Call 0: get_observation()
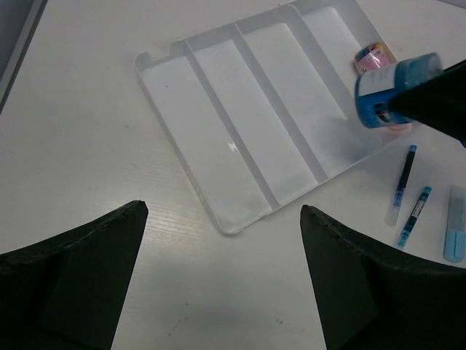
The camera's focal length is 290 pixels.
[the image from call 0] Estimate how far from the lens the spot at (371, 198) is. 42.3 cm.
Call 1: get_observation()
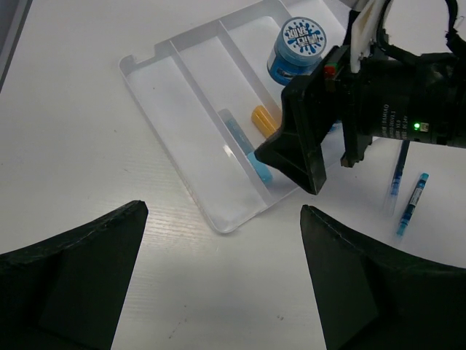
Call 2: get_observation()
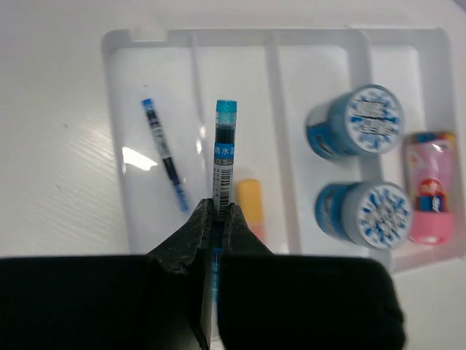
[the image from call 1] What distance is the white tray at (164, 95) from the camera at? 40.0 cm.
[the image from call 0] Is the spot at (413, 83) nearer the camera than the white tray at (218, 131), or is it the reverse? The spot at (413, 83).
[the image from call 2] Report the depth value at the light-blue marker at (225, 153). 12.7 cm.
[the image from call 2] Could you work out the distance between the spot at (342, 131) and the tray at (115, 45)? 22.1 cm.
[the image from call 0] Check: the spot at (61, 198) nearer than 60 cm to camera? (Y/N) Y.
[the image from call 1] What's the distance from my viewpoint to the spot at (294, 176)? 26.3 cm.
